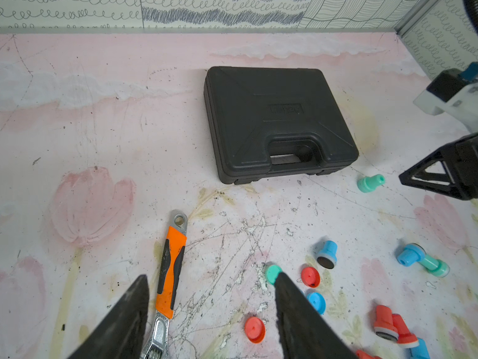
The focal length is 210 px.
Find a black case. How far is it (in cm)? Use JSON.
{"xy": [273, 111], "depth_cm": 34.0}
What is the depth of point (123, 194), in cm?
31.0
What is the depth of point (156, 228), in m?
0.301
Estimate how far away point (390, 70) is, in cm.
56.1
